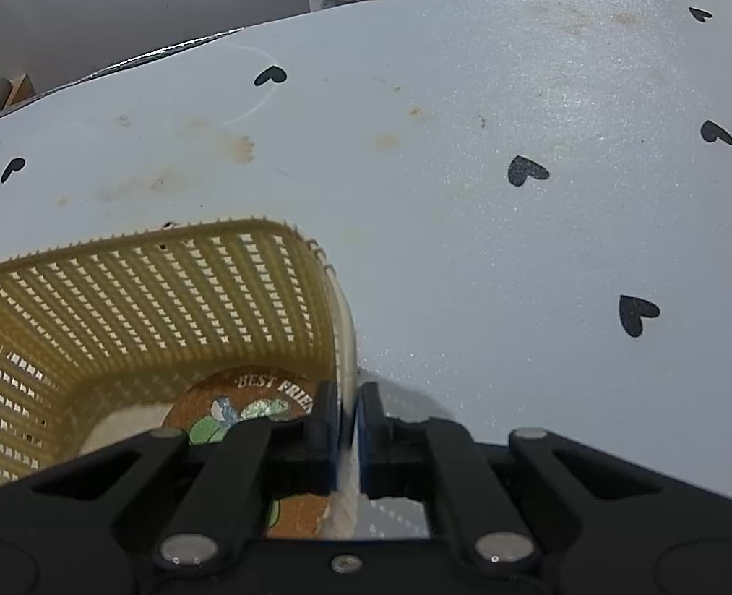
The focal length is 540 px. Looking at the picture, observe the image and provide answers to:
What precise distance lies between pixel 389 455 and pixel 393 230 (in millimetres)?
226

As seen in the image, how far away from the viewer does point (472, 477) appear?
74 millimetres

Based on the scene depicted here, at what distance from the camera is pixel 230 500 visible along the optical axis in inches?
2.62

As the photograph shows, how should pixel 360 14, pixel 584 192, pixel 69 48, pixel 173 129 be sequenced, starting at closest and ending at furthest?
pixel 584 192 → pixel 173 129 → pixel 360 14 → pixel 69 48

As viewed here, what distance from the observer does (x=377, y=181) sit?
331 millimetres

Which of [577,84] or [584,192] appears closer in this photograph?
[584,192]

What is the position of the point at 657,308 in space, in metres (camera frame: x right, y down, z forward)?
(0.156, 0.008, 0.258)

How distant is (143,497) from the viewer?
67 mm

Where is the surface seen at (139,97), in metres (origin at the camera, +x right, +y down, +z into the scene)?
(-0.202, -0.176, 0.426)

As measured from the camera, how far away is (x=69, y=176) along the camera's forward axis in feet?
1.257

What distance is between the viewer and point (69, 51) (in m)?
0.969

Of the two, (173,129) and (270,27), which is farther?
(270,27)

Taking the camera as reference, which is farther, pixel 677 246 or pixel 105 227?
pixel 105 227

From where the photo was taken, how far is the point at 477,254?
11.51 inches

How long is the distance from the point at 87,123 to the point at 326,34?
0.229 m

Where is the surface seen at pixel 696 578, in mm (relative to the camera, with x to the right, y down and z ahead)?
(37, 32, 46)

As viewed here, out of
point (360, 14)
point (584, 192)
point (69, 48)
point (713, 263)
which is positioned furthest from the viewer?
point (69, 48)

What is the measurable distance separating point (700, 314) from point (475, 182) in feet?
0.510

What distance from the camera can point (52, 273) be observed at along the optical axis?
0.195 meters

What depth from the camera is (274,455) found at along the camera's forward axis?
90mm

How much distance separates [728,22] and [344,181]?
41.9 cm

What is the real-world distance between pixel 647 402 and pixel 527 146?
18.1 centimetres

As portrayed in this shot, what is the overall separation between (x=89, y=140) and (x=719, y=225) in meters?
0.481
